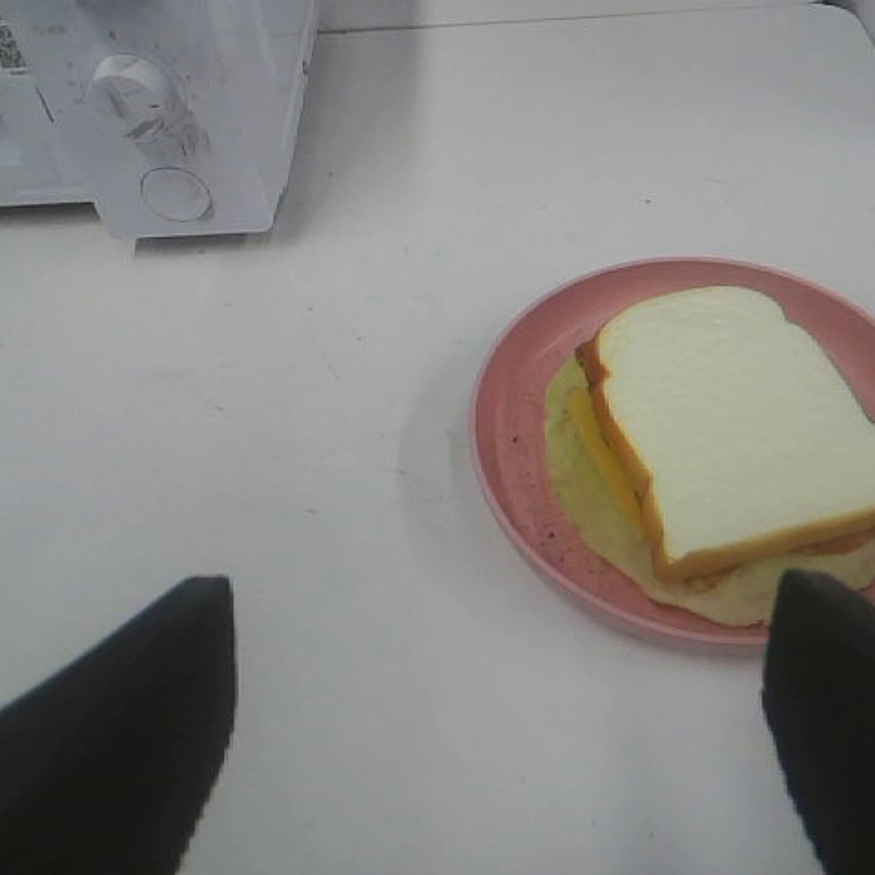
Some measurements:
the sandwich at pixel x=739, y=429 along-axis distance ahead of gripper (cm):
24.2
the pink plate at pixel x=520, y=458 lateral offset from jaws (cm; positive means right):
1.5
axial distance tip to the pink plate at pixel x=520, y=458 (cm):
28.7
